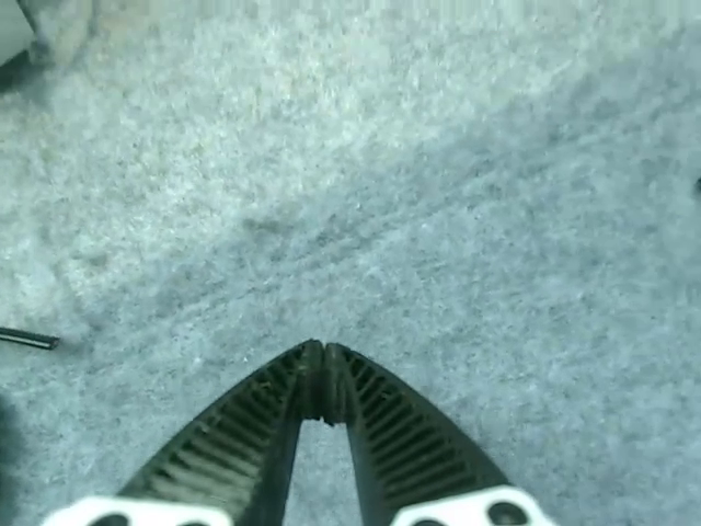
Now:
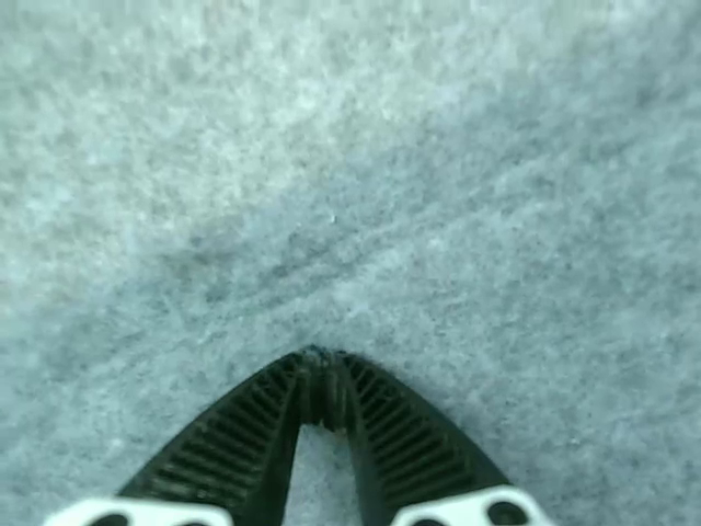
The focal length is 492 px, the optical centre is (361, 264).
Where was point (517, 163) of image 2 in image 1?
[477, 175]
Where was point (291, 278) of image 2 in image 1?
[328, 247]
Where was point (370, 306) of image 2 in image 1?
[381, 268]
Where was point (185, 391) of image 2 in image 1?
[249, 326]
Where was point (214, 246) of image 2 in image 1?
[281, 221]
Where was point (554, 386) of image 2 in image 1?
[505, 328]
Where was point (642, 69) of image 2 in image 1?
[551, 122]
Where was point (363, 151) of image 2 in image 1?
[379, 165]
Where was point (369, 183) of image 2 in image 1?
[383, 184]
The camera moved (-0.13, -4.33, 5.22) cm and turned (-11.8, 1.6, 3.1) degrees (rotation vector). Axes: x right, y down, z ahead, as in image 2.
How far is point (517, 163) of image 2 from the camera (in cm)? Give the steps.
Match in image 1: (477, 175)
Lens distortion: small
Without the rotation = (477, 175) rotated by (11.8, -1.6, -3.1) degrees = (461, 59)
Parallax in y = 59 - 163 = -104 px
Pixels from centre = 59 - 264 = -205 px
Depth = (focal length × move down - pixels from centre × move ahead) / parallax = (492 × (-4.33) - (-205) × 5.22) / (-104) = (-2130.36 - (-1070.1)) / (-104) = -1060.26 / (-104) = 10.2 cm
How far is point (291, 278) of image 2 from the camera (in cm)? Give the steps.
Match in image 1: (328, 247)
Lens distortion: small
Without the rotation = (328, 247) rotated by (11.8, -1.6, -3.1) degrees = (309, 146)
Parallax in y = 146 - 278 = -132 px
Pixels from centre = 146 - 264 = -118 px
Depth = (focal length × move down - pixels from centre × move ahead) / parallax = (492 × (-4.33) - (-118) × 5.22) / (-132) = (-2130.36 - (-615.96)) / (-132) = -1514.4 / (-132) = 11.5 cm
